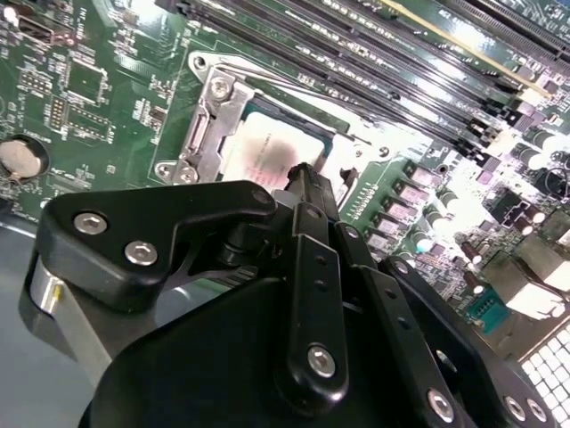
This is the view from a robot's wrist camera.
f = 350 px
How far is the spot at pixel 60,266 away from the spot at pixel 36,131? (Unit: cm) 13.7 centimetres
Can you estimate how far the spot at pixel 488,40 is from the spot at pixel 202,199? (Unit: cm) 13.7 centimetres
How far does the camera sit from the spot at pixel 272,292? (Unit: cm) 8.6 centimetres
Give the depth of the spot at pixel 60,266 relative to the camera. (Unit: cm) 7.1 centimetres
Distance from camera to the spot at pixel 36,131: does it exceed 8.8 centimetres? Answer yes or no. Yes
